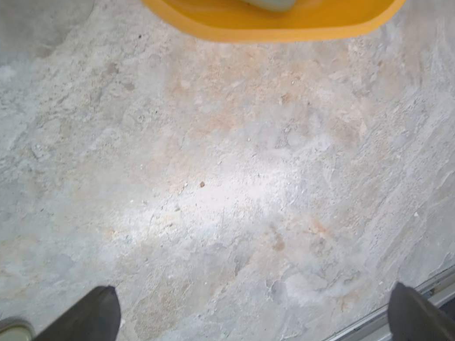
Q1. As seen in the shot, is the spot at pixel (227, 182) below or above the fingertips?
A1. above

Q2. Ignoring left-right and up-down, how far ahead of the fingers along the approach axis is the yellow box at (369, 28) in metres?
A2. 0.100

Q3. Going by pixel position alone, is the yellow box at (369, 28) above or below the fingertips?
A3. above

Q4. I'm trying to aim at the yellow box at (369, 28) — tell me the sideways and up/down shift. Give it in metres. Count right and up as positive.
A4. +0.060, +0.062

